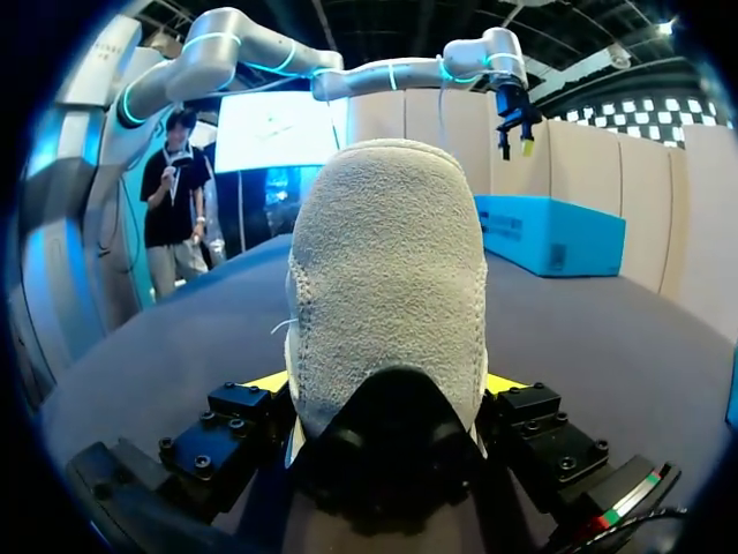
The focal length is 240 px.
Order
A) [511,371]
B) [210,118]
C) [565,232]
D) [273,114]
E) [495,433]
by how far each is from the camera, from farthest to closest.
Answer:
[210,118], [273,114], [565,232], [511,371], [495,433]

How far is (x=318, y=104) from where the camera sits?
4.775 ft

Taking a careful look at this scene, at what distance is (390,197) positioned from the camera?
7.5cm

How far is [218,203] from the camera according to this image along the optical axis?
1859 millimetres

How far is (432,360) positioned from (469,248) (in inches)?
1.59

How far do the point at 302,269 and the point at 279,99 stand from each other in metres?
2.02

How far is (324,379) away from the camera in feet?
0.23

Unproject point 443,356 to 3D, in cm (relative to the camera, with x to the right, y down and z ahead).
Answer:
(1.8, 2.2, 7.1)

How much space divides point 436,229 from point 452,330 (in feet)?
0.11

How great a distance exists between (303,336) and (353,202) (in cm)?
4.6

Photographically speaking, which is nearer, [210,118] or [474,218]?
[474,218]

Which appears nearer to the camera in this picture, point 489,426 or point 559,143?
point 489,426

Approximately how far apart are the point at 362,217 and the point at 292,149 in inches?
74.19

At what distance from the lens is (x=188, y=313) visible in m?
0.23

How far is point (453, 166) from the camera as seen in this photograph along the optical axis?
0.282 feet

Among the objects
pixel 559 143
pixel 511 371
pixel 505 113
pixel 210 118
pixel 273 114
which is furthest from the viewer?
pixel 210 118

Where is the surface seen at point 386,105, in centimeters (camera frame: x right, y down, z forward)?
(1.2, -145.6, 159.5)

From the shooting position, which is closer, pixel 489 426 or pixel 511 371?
pixel 489 426

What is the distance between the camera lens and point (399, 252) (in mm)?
74

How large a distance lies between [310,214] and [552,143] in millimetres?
2563

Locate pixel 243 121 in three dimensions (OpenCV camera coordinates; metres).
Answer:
(-1.051, -1.205, 1.275)

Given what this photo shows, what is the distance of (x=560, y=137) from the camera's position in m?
1.51

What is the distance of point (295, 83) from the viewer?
1329 millimetres
